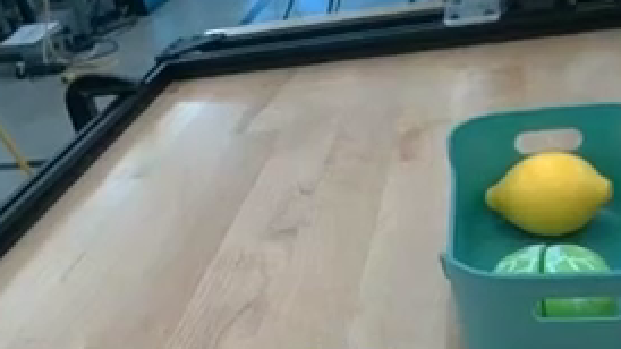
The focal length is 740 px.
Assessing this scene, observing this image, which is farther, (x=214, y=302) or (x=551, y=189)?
(x=214, y=302)

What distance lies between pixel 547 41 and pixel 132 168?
14.65 inches

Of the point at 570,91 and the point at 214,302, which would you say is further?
the point at 570,91

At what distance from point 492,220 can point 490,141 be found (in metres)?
0.045

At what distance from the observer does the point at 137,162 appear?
59.2cm

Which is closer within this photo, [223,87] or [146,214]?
[146,214]

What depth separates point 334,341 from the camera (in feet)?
1.136

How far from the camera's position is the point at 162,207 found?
50.7cm

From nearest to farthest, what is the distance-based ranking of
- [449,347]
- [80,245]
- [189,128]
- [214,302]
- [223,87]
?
[449,347] < [214,302] < [80,245] < [189,128] < [223,87]

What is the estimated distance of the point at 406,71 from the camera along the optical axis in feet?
2.162

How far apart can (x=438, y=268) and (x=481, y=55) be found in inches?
12.72

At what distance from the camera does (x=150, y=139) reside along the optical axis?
62.8 centimetres

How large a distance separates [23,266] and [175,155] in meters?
0.160

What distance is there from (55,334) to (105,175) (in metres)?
0.204

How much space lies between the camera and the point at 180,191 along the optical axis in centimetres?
52.5

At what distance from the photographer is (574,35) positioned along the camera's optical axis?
0.660 meters

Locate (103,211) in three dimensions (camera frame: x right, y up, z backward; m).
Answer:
(-0.148, -0.027, -0.521)

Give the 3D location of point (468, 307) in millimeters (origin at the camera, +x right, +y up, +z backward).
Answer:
(63, -53, -290)

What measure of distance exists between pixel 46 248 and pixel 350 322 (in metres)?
0.236

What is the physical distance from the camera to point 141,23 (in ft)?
13.116

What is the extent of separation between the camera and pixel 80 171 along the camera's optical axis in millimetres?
590

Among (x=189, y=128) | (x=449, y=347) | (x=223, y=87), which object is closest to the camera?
(x=449, y=347)

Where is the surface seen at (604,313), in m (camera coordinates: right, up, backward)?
(0.113, -0.054, -0.280)
